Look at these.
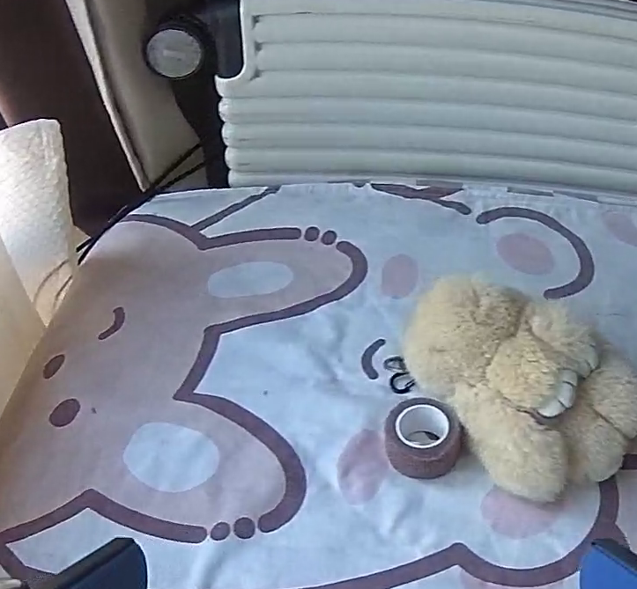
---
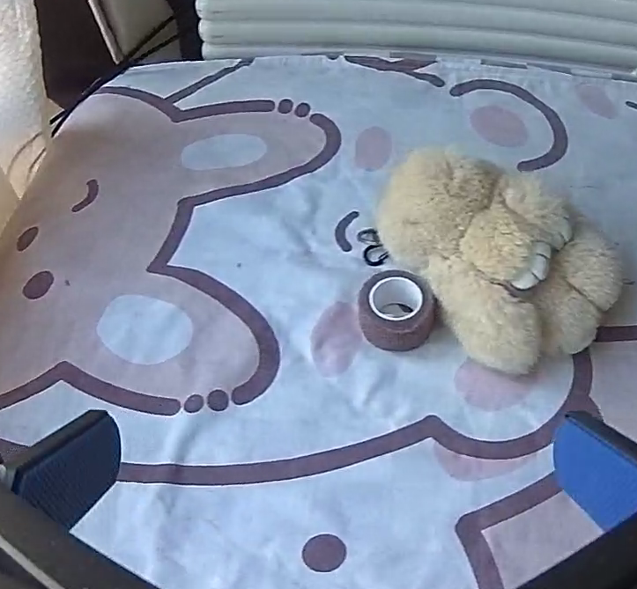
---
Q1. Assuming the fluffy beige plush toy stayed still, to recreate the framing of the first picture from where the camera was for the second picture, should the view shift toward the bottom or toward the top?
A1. toward the top

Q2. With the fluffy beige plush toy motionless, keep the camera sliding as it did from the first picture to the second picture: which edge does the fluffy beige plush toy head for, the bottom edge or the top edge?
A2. the top edge

